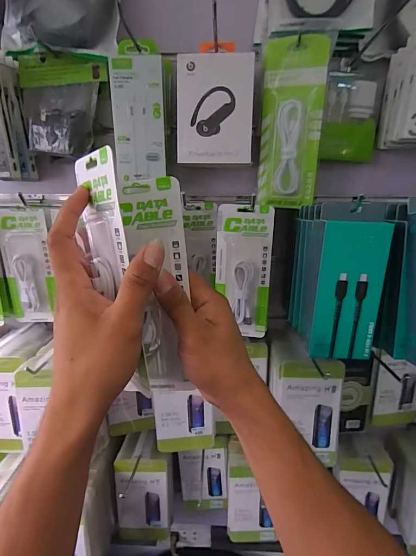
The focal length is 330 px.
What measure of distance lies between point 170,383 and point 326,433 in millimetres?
299

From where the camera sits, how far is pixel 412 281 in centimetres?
33.0

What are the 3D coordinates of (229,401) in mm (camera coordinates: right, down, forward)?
(18, 105, 278)

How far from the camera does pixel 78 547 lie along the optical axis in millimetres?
460

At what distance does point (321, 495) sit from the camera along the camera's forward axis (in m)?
0.265

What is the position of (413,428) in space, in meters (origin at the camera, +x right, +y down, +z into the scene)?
(0.386, 0.284, 0.615)

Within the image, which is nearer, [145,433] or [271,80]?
[271,80]

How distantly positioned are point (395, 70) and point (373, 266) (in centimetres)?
28.4

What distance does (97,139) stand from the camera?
490 mm

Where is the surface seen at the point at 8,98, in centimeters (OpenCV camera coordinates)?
(-27.6, -24.8, 45.2)

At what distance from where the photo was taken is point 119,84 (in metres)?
0.404

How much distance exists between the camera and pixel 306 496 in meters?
0.263

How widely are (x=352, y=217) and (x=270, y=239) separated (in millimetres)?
129

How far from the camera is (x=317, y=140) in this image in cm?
42.0

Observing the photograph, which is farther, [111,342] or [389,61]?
[389,61]

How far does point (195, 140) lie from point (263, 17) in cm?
19.8

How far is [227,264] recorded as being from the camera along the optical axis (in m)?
0.478

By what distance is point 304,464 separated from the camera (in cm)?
27.1

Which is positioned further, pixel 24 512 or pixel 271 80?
pixel 271 80

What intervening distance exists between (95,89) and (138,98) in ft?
0.280

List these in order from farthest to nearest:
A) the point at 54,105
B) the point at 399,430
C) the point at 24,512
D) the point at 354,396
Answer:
the point at 399,430 > the point at 354,396 > the point at 54,105 > the point at 24,512

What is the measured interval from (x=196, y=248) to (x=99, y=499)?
43.0 centimetres

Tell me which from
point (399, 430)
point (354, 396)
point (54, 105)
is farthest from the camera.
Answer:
point (399, 430)
